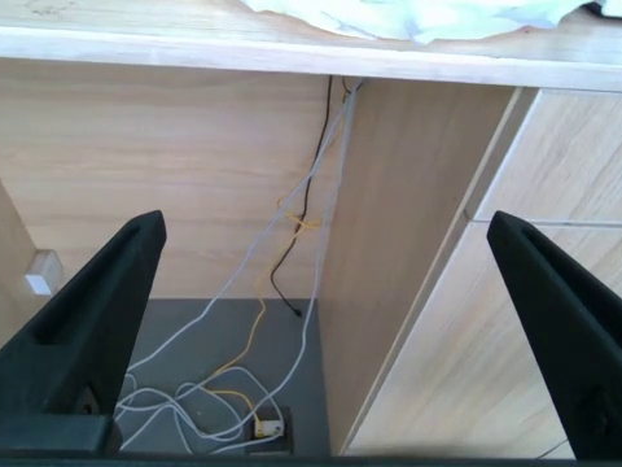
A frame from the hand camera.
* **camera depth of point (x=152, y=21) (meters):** 0.28
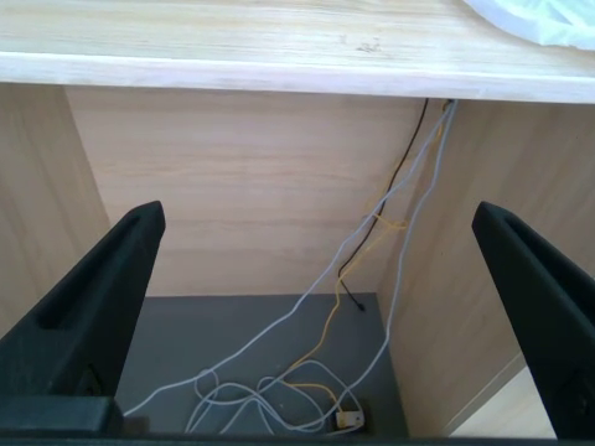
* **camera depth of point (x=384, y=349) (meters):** 1.17
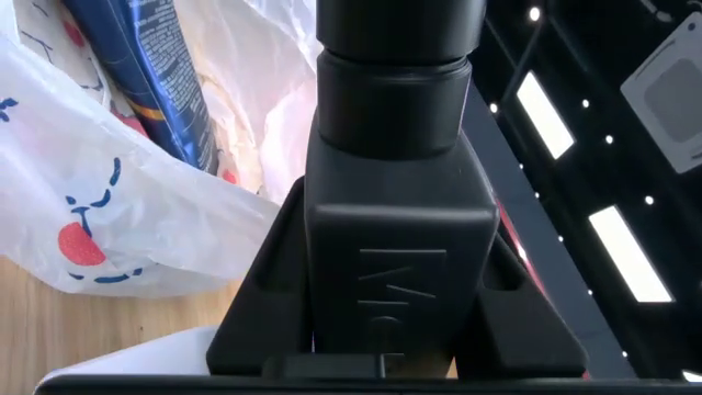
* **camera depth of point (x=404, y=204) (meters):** 0.06
